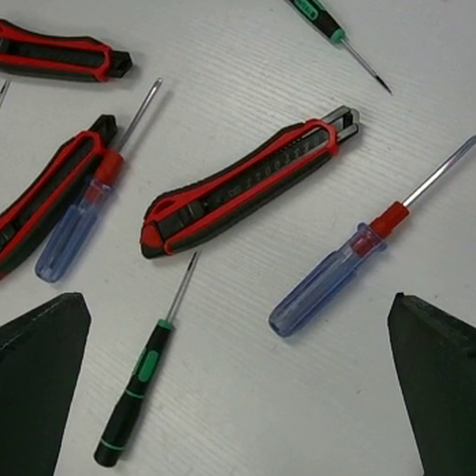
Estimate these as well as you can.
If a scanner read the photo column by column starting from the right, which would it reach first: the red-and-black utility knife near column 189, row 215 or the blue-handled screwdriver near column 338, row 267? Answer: The blue-handled screwdriver
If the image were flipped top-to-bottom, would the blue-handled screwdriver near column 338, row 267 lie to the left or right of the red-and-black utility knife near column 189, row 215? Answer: Right
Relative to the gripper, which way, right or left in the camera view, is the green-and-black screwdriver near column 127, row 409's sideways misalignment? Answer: Left
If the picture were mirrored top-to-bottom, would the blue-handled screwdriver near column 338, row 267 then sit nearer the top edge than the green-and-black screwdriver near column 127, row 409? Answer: No
